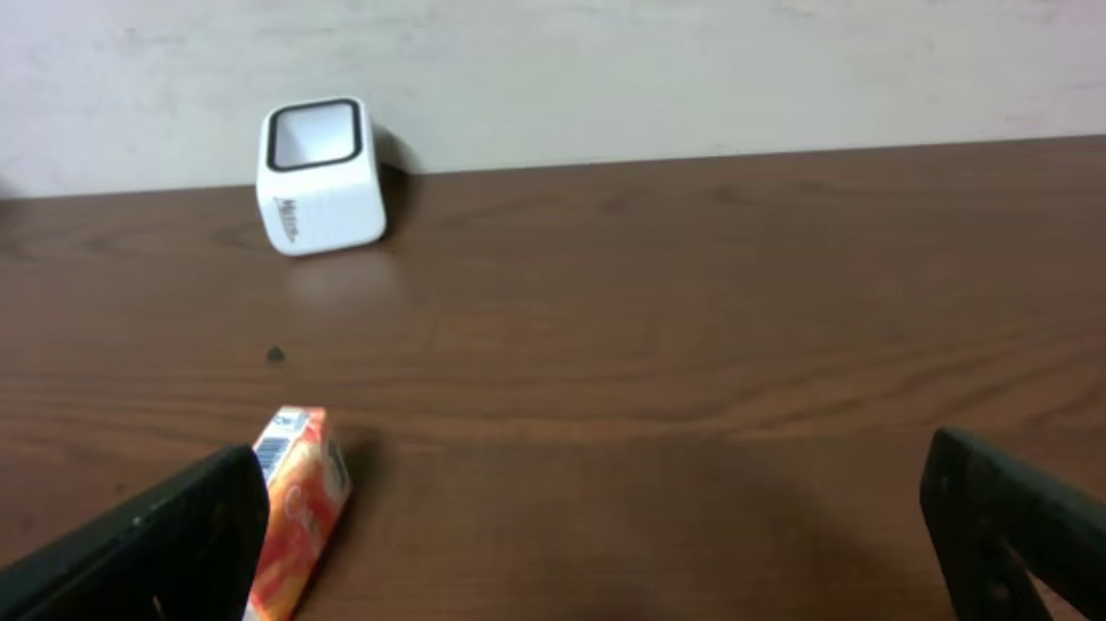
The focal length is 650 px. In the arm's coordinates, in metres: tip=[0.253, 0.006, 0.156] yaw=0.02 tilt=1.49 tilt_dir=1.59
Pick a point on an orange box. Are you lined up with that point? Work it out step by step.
Orange box: pixel (297, 449)
Where the gripper would land if lowered vertically: below the image
Offset right in the image ≈ -0.123 m
Offset up in the image ≈ 0.120 m
Image right, in the arm's axes = (cos(yaw), sin(yaw)) = (cos(0.02), sin(0.02)) = (1.000, 0.020)
Image up, in the arm's axes = (-sin(yaw), cos(yaw)) = (-0.020, 1.000)
Move = offset right × image right + offset up × image up = -0.123 × (1.000, 0.020) + 0.120 × (-0.020, 1.000) = (-0.125, 0.118) m
Target = tip + move = (0.253, 0.006) + (-0.125, 0.118) = (0.128, 0.124) m
Distance to move = √((-0.125)² + 0.118²) = 0.172 m
Lined up (within 0.02 m)? 0.172 ≥ 0.02, so no
